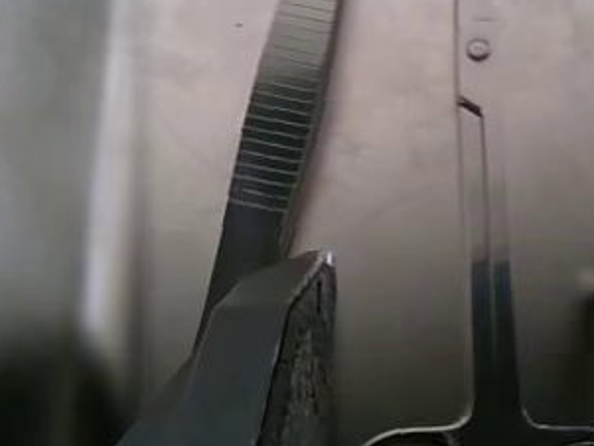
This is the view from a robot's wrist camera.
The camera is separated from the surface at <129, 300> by eleven centimetres.
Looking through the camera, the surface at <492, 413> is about ten centimetres away.
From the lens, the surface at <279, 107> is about twelve centimetres away.
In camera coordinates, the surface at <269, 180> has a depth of eleven centimetres.
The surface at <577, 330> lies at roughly ten centimetres from the camera.
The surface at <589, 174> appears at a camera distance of eleven centimetres.
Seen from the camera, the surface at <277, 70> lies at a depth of twelve centimetres.
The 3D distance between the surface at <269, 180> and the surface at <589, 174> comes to five centimetres.
